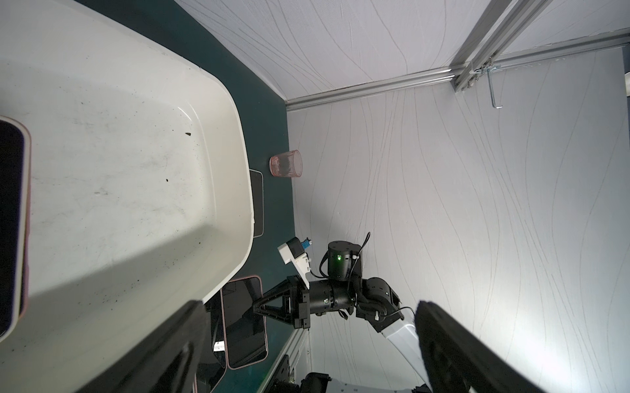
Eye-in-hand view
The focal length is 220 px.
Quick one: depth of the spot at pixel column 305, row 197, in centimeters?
81.8 centimeters, roughly.

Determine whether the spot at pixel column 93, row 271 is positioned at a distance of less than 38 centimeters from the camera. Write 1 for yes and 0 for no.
1

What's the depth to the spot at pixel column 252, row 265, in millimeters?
Maybe 510 millimeters.

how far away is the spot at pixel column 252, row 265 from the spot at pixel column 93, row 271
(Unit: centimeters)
The distance is about 30.7 centimeters.

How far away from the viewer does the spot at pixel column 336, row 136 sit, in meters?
Somewhere near 0.783 meters.

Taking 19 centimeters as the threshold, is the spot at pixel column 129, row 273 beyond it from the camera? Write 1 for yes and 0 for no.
1

